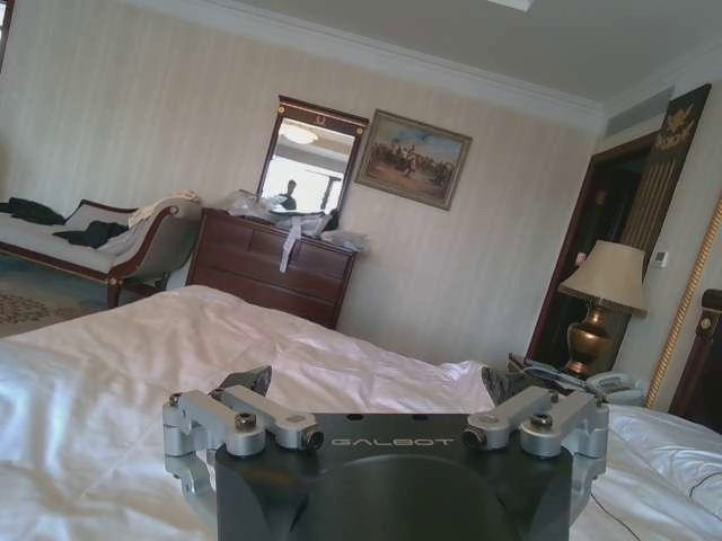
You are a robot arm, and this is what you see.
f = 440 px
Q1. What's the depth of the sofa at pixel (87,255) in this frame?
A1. Around 3020 mm.

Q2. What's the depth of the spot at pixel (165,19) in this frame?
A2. Around 3596 mm.

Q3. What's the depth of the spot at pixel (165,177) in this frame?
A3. Around 3709 mm.

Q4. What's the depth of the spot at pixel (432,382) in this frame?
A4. Around 1514 mm.

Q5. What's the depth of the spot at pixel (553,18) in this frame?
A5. Around 2559 mm.

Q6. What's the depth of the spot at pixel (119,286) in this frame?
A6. Around 3043 mm.

